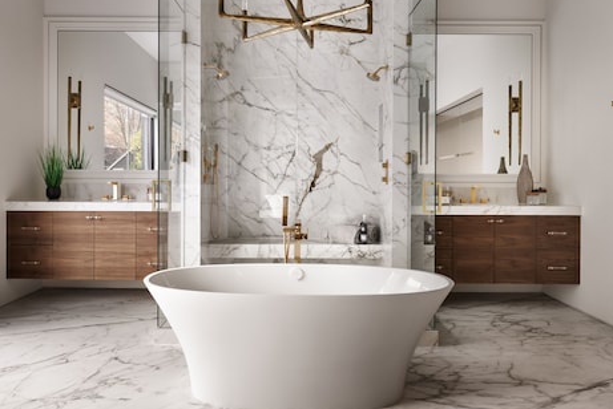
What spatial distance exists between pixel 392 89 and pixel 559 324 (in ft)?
6.84

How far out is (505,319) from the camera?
456 cm

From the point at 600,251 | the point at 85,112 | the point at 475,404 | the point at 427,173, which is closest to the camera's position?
the point at 475,404

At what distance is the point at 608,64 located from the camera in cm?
428

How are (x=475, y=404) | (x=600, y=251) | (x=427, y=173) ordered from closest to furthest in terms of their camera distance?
(x=475, y=404), (x=427, y=173), (x=600, y=251)

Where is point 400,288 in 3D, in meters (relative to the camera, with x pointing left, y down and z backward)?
(-0.52, 0.46, -3.33)

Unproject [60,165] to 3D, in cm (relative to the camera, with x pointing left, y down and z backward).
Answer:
(213, -34, -518)

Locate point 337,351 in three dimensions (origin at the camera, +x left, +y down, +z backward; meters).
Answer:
(-0.14, 0.65, -2.71)

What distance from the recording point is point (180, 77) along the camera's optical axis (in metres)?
3.94

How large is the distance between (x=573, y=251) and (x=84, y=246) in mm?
3902

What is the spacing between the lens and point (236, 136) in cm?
488

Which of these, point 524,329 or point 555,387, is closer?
point 555,387

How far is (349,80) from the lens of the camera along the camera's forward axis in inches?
191

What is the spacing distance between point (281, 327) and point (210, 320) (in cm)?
32

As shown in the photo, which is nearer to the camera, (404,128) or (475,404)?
(475,404)

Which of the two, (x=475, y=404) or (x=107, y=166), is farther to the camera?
(x=107, y=166)

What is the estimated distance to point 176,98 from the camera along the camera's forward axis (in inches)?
153

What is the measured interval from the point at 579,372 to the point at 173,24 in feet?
10.4

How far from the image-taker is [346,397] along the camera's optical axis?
2.76 metres

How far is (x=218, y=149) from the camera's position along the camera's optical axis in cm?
469

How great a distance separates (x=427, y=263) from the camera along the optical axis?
151 inches

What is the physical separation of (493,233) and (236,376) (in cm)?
281

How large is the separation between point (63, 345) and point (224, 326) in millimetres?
1606
